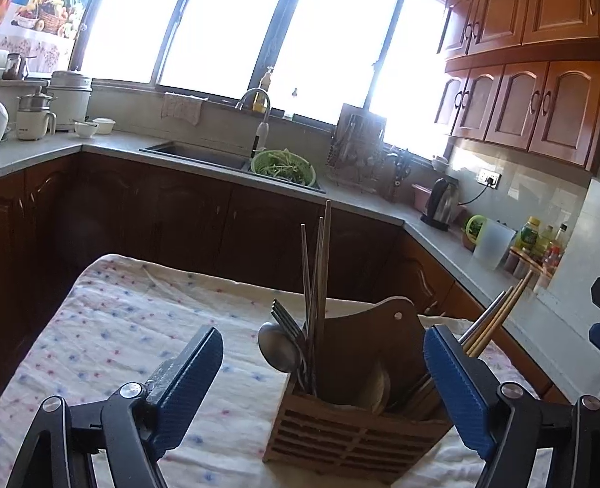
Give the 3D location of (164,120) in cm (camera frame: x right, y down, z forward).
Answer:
(-76.3, -68.1, 151.4)

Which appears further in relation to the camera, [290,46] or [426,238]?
[290,46]

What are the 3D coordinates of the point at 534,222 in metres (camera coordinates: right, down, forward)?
(0.995, -0.093, 1.037)

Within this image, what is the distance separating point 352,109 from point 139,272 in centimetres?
145.4

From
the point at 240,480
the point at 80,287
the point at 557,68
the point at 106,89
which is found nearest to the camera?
the point at 240,480

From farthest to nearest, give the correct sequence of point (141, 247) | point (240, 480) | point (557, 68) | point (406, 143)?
point (406, 143), point (141, 247), point (557, 68), point (240, 480)

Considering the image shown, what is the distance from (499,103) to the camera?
1071 millimetres

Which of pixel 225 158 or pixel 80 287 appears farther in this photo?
pixel 225 158

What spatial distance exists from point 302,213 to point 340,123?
620 millimetres

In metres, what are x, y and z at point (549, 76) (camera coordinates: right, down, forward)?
(0.945, -0.654, 0.760)

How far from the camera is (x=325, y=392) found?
0.267 metres

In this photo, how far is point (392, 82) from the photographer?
172.0cm

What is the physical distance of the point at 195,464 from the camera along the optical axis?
22.2 cm

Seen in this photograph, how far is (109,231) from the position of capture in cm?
116.9

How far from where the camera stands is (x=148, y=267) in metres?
0.471

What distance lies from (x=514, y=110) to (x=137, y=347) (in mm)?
1454

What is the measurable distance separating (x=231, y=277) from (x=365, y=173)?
85.4cm

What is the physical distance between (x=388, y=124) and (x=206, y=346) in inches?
77.42

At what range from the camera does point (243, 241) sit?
1.246 m

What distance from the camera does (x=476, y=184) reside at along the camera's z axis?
1.581 meters

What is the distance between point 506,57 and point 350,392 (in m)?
1.469

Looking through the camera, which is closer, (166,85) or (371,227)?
(371,227)

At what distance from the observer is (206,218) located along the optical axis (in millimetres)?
1195
